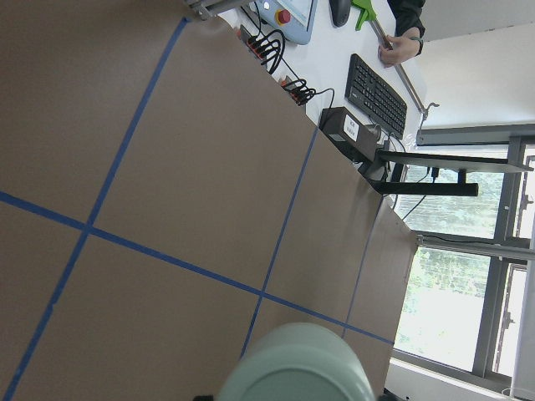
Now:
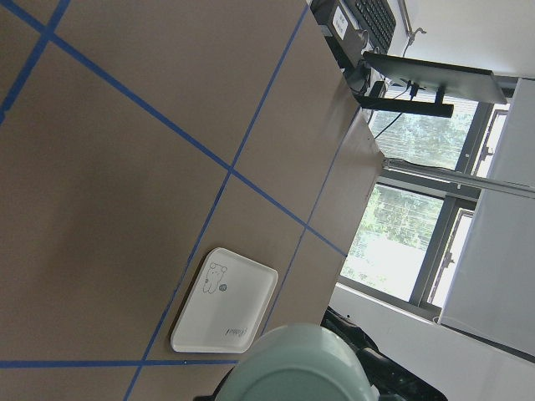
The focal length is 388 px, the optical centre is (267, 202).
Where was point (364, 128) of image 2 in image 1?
[390, 214]
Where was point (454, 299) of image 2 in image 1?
[523, 367]
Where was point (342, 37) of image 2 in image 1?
[355, 139]
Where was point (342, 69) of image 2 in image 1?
[358, 164]
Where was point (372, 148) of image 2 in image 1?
[402, 230]
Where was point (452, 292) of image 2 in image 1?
[520, 359]
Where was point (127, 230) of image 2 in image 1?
[168, 380]
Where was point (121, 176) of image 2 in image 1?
[159, 331]
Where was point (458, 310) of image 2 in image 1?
[529, 378]
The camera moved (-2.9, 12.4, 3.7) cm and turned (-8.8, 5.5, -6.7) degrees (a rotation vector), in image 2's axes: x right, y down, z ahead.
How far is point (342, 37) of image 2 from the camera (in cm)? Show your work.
Match in image 1: (355, 139)
Lens distortion: small
Without the rotation = (355, 139) rotated by (8.8, -5.5, 6.7) degrees = (329, 87)
Disparity in y = 87 - 37 = 50 px
Pixels from centre = 87 - 202 = -115 px
Depth = (focal length * move down - pixels from centre * move ahead) / disparity = (388 * 12.4 - (-115) * 3.7) / 50 = (4811.2 - (-425.5)) / 50 = 5236.7 / 50 = 104.7 cm
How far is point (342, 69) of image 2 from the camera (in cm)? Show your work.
Match in image 1: (358, 164)
Lens distortion: small
Without the rotation = (358, 164) rotated by (8.8, -5.5, 6.7) degrees = (329, 113)
Disparity in y = 113 - 69 = 44 px
Pixels from centre = 113 - 202 = -89 px
Depth = (focal length * move down - pixels from centre * move ahead) / disparity = (388 * 12.4 - (-89) * 3.7) / 44 = (4811.2 - (-329.3)) / 44 = 5140.5 / 44 = 116.8 cm
